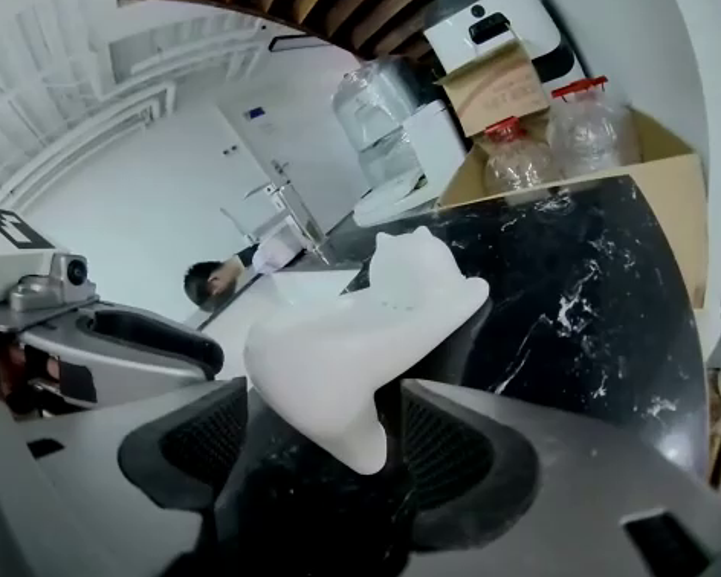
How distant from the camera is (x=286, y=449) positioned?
136 mm

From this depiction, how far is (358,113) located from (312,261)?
1192mm

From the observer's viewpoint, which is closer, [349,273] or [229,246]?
[349,273]

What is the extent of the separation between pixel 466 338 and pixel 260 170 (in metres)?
2.766

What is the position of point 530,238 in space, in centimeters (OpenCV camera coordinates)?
(14.6, -3.9, 17.8)

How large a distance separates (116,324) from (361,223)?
121.4 centimetres

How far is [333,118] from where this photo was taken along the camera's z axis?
2817 mm

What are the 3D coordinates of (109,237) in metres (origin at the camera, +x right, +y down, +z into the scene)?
(-2.286, -0.439, 1.336)

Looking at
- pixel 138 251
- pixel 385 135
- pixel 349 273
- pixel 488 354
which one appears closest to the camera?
pixel 488 354

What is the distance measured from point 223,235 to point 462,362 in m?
2.466

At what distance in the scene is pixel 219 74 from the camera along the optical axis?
68.38 inches

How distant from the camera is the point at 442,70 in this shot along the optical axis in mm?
1321

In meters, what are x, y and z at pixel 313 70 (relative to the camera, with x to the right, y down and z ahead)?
(-0.551, -3.208, 2.533)

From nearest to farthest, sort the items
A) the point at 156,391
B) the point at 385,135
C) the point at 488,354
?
the point at 156,391, the point at 488,354, the point at 385,135

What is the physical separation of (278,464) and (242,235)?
2.457m

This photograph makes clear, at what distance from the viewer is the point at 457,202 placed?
61.1cm

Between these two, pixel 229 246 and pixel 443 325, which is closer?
pixel 443 325

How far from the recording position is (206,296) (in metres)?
0.934

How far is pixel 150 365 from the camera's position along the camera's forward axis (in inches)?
3.24

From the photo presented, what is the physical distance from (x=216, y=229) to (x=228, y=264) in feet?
4.446

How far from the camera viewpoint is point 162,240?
167.2cm

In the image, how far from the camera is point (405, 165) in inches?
52.03

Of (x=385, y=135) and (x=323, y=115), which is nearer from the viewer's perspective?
(x=385, y=135)
